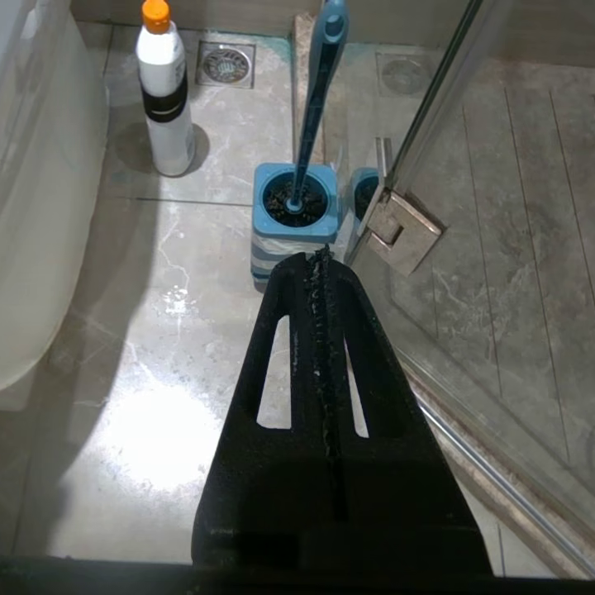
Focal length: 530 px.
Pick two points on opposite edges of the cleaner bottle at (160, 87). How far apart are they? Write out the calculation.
Physical span ≈ 6.1 cm
Opposite edges: (141, 90), (187, 84)
Span in the image = √((187 - 141)² + (90 - 84)²) = 46 px
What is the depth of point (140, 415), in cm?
69.9
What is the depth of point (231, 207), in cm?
82.8
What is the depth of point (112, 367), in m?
0.720
